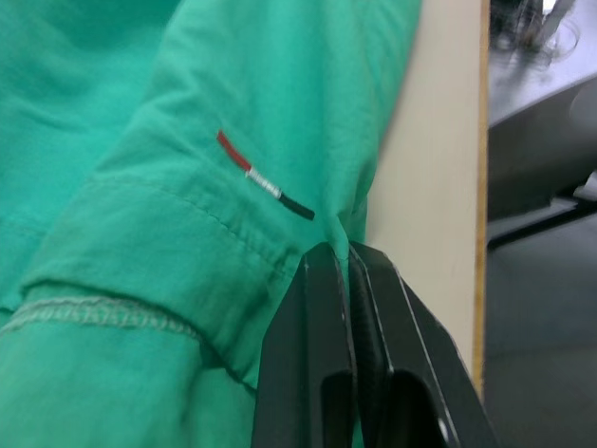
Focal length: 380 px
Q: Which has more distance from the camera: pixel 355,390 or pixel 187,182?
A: pixel 187,182
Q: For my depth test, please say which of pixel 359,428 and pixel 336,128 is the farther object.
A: pixel 336,128
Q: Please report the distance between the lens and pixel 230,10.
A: approx. 12.7 cm
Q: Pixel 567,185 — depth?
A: approx. 37.4 cm
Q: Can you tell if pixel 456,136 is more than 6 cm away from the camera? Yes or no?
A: yes
